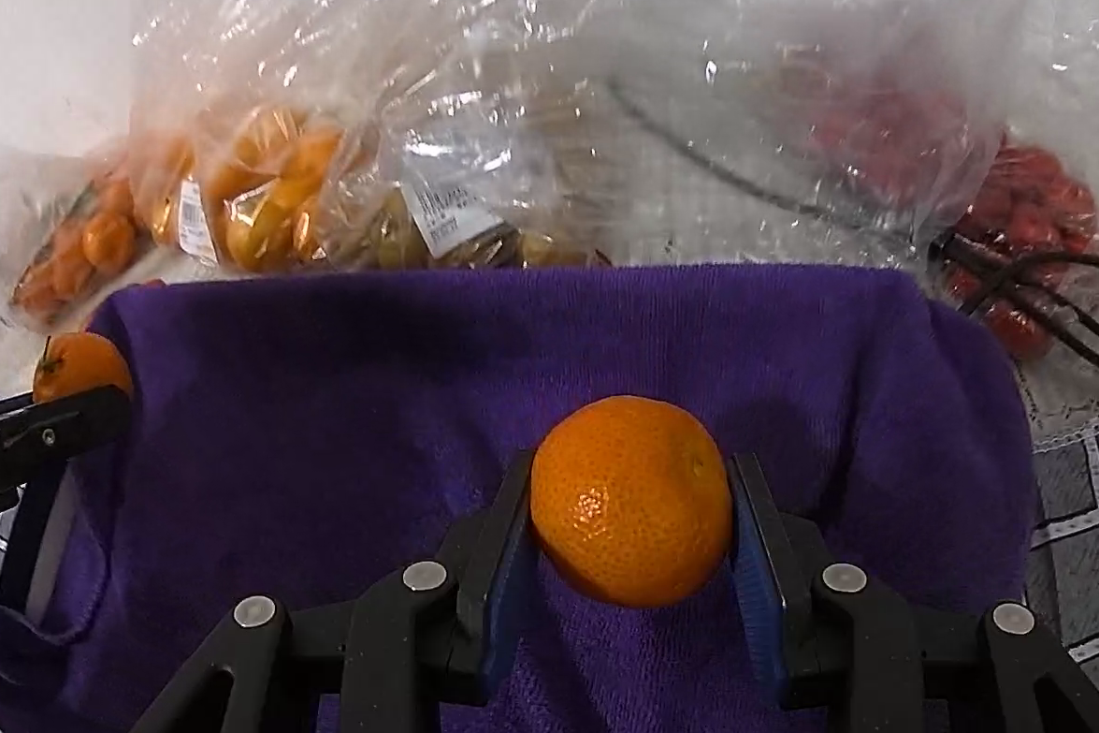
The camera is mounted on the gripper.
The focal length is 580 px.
> The orange at column 631, row 505 width?
(A) 10 cm
(B) 5 cm
(C) 4 cm
(D) 7 cm
C
> Please compare the purple towel and the orange at column 631, row 505 and say which is nearer to the camera.
(A) the orange
(B) the purple towel
A
